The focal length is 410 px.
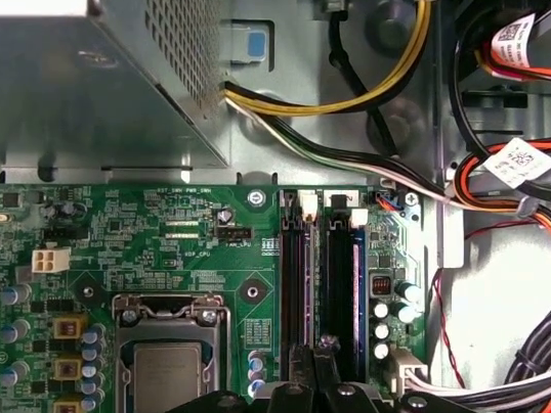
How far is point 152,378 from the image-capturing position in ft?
0.592

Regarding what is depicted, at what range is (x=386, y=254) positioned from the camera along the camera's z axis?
0.189 metres

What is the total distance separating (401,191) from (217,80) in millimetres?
94

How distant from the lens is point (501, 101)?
196mm

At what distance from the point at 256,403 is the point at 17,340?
144 mm

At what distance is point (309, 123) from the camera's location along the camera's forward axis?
0.200 m

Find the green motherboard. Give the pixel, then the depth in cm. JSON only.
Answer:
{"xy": [145, 234], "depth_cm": 18.9}

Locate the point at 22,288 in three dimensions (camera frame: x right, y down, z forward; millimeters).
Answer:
(-115, 37, 186)

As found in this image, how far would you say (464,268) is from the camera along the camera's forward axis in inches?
8.06

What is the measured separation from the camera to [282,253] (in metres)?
0.186

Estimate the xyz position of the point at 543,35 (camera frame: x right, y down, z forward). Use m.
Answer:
(0.090, -0.058, 0.133)

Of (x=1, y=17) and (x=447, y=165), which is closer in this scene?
(x=1, y=17)

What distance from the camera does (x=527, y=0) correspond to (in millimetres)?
128

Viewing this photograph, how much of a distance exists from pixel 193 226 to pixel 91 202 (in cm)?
4.8

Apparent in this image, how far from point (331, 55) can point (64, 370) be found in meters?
0.192

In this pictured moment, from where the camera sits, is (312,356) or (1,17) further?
(312,356)

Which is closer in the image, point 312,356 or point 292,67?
point 312,356

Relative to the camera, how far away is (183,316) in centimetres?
18.5
